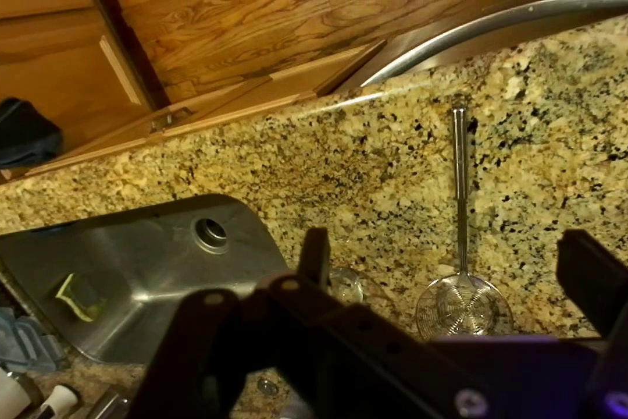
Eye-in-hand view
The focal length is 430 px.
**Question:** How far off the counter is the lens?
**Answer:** 51.6 centimeters

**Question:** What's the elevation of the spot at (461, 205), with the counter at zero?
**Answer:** 1.9 centimeters

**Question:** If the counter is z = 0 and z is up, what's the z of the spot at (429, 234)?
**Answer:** 0.0 centimeters

